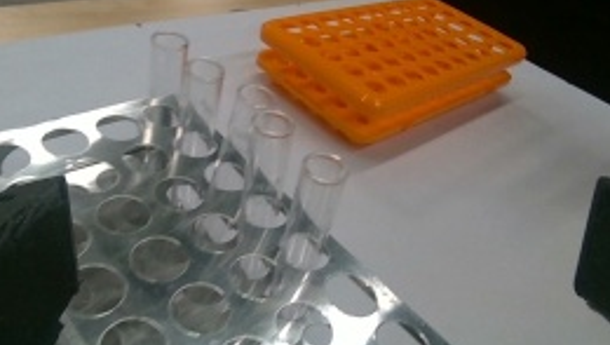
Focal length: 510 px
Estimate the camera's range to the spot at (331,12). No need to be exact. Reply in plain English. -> Depth: 0.44 m.
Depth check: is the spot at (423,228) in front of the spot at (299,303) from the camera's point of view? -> no
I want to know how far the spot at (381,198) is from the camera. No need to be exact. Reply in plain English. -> 0.34 m or so.
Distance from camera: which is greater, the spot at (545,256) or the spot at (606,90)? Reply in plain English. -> The spot at (606,90) lies farther out.
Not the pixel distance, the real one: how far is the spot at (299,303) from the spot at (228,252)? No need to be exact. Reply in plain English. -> About 0.03 m, straight-line.
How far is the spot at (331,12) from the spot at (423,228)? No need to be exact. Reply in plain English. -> 0.21 m
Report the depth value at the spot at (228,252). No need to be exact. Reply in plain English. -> Roughly 0.17 m from the viewpoint.
